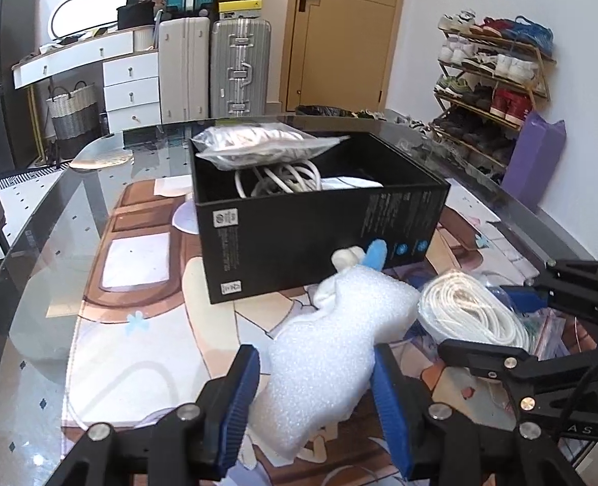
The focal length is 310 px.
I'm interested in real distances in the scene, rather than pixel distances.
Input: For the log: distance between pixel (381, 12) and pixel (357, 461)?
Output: about 273.4 cm
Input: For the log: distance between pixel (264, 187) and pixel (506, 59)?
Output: about 155.3 cm
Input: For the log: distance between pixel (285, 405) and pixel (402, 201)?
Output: about 15.1 cm
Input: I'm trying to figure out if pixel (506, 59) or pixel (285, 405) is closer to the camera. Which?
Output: pixel (285, 405)
